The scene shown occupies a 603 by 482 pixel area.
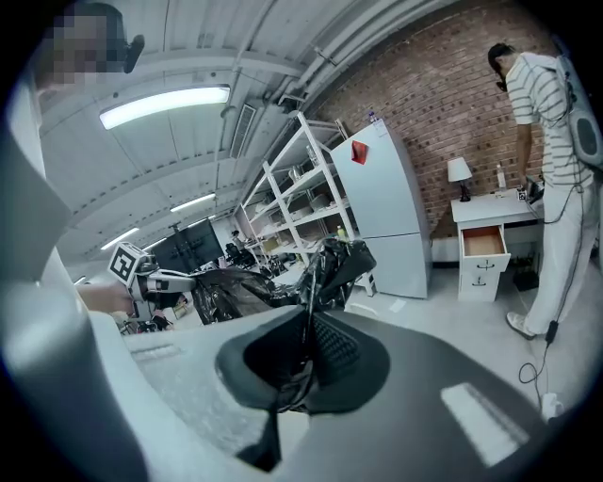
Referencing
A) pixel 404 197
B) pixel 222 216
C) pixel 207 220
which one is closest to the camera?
pixel 404 197

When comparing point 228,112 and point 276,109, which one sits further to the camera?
point 276,109

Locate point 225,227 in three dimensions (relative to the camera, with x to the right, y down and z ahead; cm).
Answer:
(-315.4, -39.0, 532.9)

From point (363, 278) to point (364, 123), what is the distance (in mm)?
1736

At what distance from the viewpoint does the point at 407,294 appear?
1.121 m

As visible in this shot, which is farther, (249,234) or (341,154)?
(249,234)

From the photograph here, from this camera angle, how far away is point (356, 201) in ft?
3.848

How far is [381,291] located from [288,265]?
1998mm

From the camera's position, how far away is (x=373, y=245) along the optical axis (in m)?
1.225

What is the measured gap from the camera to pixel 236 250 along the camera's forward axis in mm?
4939

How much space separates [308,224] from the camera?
2.763 meters

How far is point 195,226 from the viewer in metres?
2.094

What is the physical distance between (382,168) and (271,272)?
8.983 feet

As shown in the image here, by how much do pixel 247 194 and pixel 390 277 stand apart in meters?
4.550

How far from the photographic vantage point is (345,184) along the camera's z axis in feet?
3.896

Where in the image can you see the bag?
(334, 264)

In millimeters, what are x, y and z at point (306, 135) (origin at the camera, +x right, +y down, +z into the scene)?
(32, -1054, 1286)

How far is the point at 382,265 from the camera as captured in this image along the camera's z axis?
123.6 cm
